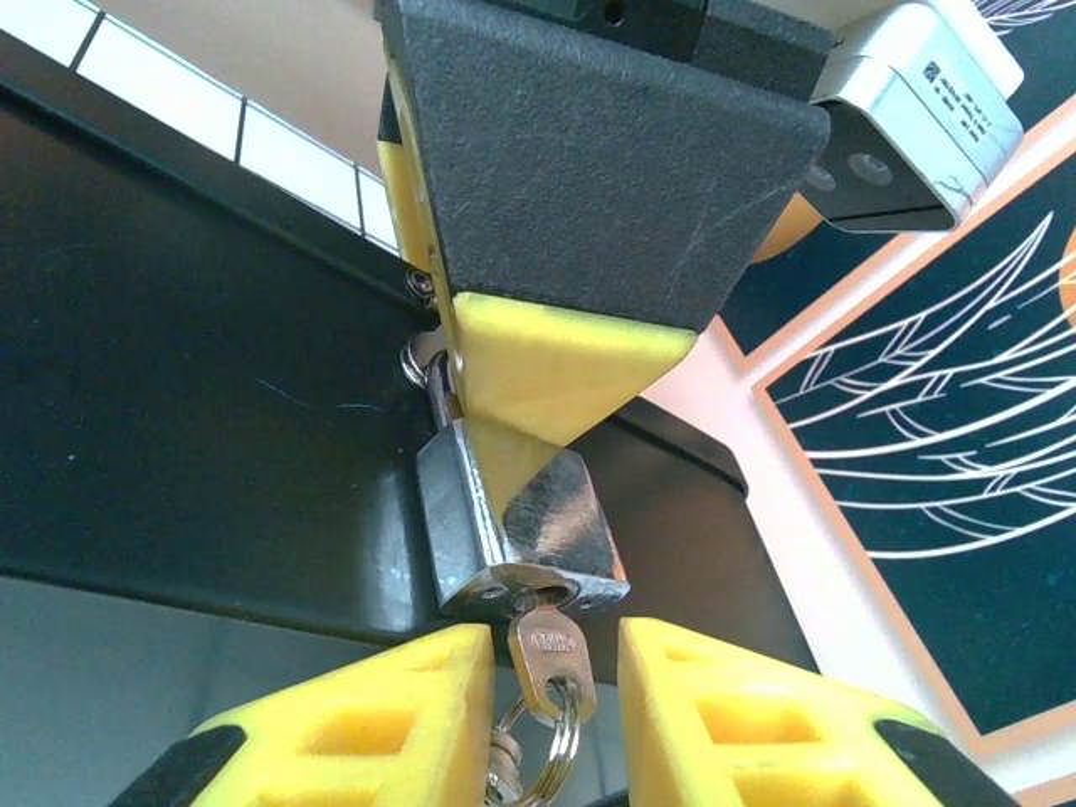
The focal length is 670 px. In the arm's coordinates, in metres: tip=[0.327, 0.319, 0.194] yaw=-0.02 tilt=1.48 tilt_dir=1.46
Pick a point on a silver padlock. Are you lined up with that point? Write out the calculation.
Silver padlock: pixel (516, 528)
Going straight down, the gripper lands at: (552, 655)
Error right in the image ≈ -0.013 m
Error up in the image ≈ 0.010 m
Image right, in the arm's axes = (cos(yaw), sin(yaw)) = (cos(-0.02), sin(-0.02)) = (1.000, -0.020)
Image up, in the arm's axes = (-sin(yaw), cos(yaw)) = (0.020, 1.000)
Move = error right · image right + error up · image up = -0.013 · (1.000, -0.020) + 0.010 · (0.020, 1.000) = (-0.013, 0.010) m
Goal = tip + move = (0.327, 0.319) + (-0.013, 0.010) = (0.314, 0.329) m
Length of the move = √((-0.013)² + 0.010²) = 0.016 m
Lined up (within 0.02 m)? 0.016 < 0.02, so yes
